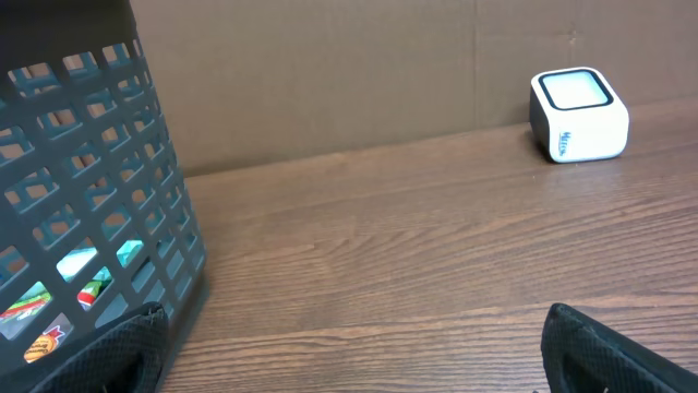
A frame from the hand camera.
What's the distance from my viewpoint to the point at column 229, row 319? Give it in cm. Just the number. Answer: 33.3
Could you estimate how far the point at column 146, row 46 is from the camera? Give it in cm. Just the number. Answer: 56.9
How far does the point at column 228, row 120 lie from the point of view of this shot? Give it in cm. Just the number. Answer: 62.6
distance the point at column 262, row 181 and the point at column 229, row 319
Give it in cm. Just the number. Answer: 28.8
